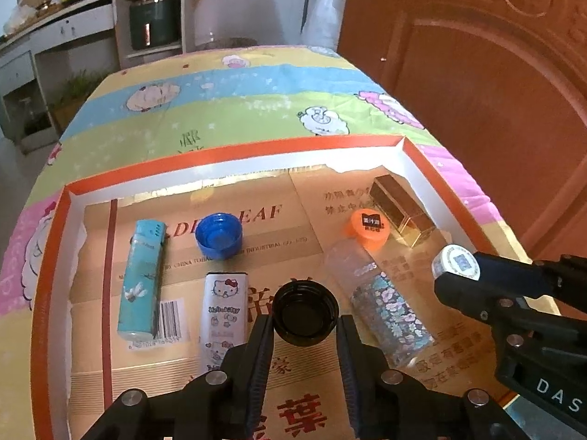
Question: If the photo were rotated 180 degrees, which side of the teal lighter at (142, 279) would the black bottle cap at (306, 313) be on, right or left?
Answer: left

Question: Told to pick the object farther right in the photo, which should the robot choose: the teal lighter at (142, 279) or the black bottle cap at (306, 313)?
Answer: the black bottle cap

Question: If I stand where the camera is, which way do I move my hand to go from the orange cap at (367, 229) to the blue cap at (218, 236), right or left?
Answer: left

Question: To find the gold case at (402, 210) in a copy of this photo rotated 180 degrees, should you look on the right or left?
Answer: left

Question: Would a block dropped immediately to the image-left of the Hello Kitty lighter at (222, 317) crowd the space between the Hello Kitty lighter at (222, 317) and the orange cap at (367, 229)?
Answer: no

